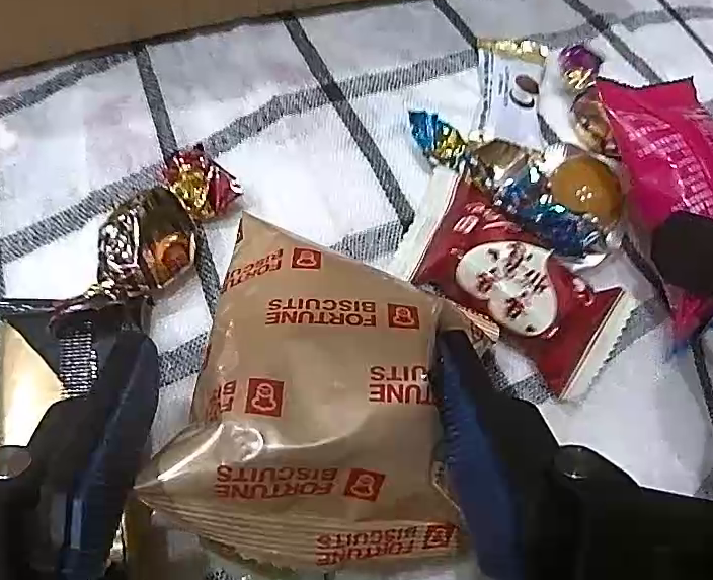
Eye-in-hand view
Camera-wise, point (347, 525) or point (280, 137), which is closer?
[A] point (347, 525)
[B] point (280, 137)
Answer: [A]
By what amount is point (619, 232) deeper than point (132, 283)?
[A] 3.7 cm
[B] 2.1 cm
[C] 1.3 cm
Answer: [A]
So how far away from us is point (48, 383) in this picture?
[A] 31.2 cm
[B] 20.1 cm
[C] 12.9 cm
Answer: [C]
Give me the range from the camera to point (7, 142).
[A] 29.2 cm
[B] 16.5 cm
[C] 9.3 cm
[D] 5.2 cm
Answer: [B]
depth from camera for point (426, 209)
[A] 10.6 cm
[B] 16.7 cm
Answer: [B]
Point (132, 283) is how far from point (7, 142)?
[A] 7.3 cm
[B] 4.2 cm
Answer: [A]
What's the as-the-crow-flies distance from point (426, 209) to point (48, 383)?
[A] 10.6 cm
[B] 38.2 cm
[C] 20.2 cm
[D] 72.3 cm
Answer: [A]
